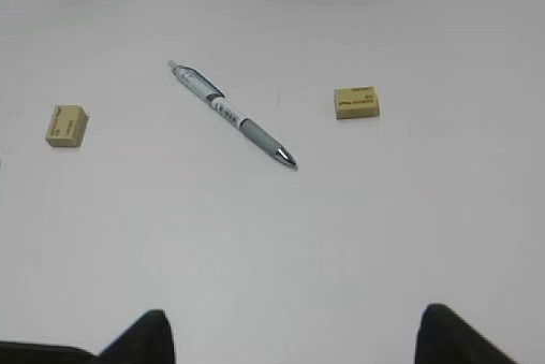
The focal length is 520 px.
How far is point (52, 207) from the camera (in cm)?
38.7
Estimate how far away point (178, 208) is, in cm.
38.1
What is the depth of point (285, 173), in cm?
39.1
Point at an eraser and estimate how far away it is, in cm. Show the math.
Position in the image: (69, 120)
Edges: (61, 146), (73, 105)
Size in the image = √((73 - 61)² + (146 - 105)²) = 43 px
True size ≈ 3.5 cm
Depth = focal length × true size / size in the image = 520 × 3.5 / 43 = 42.3 cm
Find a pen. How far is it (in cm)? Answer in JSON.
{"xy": [190, 77], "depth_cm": 42.7}
